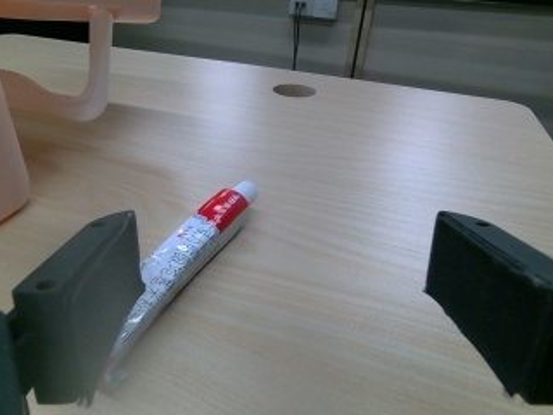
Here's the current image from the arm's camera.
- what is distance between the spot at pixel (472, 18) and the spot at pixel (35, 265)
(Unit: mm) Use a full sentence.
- The straight-line distance between the spot at pixel (472, 18) and the spot at pixel (35, 265) is 1276 millimetres.
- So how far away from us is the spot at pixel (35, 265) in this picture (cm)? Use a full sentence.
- The spot at pixel (35, 265) has a depth from the camera of 17.2 centimetres.
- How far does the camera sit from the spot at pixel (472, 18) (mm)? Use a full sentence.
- In camera coordinates, the spot at pixel (472, 18) has a depth of 1099 millimetres.
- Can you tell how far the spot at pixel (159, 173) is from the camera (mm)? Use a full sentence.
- The spot at pixel (159, 173) sits 253 millimetres from the camera.
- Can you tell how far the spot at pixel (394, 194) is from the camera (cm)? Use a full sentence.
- From where the picture was taken, the spot at pixel (394, 194) is about 25.3 centimetres away.
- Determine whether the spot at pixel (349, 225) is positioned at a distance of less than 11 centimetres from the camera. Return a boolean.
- False
